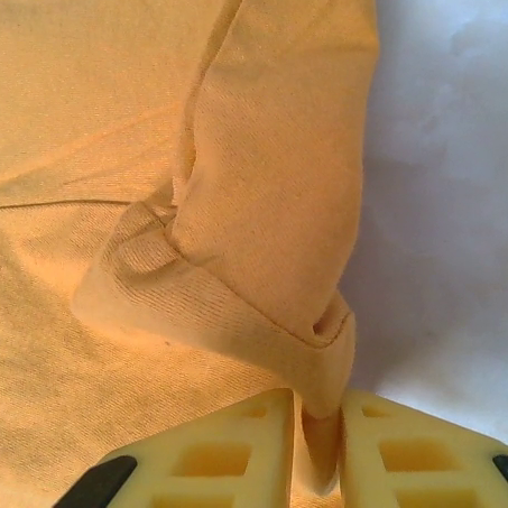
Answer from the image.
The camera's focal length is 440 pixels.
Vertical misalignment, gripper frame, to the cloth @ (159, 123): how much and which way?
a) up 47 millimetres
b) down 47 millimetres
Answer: a
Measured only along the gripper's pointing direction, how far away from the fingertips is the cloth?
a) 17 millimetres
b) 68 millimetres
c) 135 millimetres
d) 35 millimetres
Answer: b
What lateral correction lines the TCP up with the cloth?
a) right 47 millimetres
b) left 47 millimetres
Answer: b
